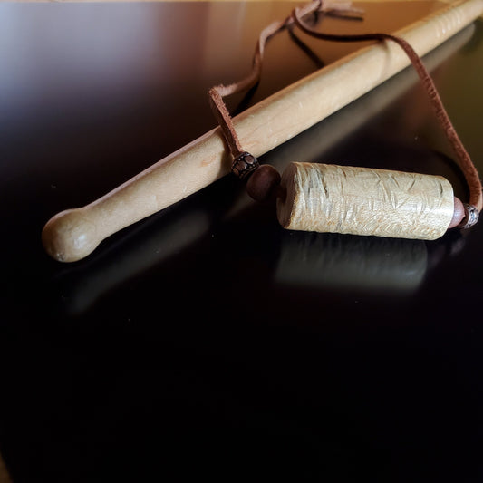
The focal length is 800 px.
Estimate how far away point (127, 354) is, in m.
0.150
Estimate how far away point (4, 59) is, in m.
0.221
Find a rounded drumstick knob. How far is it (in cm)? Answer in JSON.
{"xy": [71, 235], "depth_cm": 15.6}
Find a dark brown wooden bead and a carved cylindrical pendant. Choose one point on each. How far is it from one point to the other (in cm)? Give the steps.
Dark brown wooden bead: at (263, 182), depth ≈ 17.3 cm
Carved cylindrical pendant: at (364, 202), depth ≈ 16.9 cm
Gap across the image ≈ 2.2 cm
Depth gap = 17.3 - 16.9 = 0.4 cm
Straight-line distance = √(gap across the image² + depth gap²) = √(2.2² + 0.4²) = 2.2 cm
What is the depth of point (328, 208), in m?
0.168
